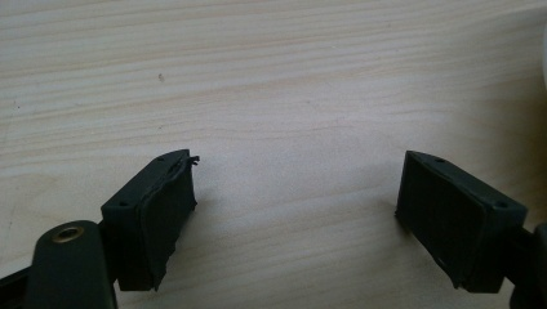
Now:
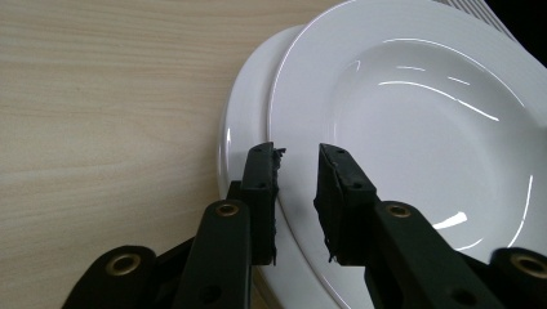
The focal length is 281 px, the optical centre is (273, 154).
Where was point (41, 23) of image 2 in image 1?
[258, 41]
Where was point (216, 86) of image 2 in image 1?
[455, 74]
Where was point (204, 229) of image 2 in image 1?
on the gripper
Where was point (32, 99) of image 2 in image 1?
[271, 120]
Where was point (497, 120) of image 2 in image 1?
out of view
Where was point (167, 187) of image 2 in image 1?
hidden
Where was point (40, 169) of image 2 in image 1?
[299, 199]
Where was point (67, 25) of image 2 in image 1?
[279, 37]
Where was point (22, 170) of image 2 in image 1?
[283, 202]
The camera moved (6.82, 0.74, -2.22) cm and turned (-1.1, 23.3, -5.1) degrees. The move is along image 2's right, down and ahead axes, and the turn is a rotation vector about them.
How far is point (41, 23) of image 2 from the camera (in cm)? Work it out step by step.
In image 1: (258, 41)
Lens distortion: small
Without the rotation = (258, 41) rotated by (1.1, -23.3, 5.1) degrees = (146, 16)
Parallax in x = 146 - 41 = 105 px
Pixels from centre = 146 - 273 = -127 px
Depth = (focal length * move right - pixels from centre * move ahead) / parallax = (281 * 6.82 - (-127) * (-2.22)) / 105 = (1916.42 - 281.94) / 105 = 1634.48 / 105 = 15.6 cm
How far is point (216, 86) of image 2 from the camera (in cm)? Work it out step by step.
In image 1: (455, 74)
Lens distortion: small
Without the rotation = (455, 74) rotated by (1.1, -23.3, 5.1) degrees = (327, 90)
Parallax in x = 327 - 216 = 111 px
Pixels from centre = 327 - 273 = 54 px
Depth = (focal length * move right - pixels from centre * move ahead) / parallax = (281 * 6.82 - 54 * (-2.22)) / 111 = (1916.42 - (-119.88)) / 111 = 2036.3 / 111 = 18.3 cm
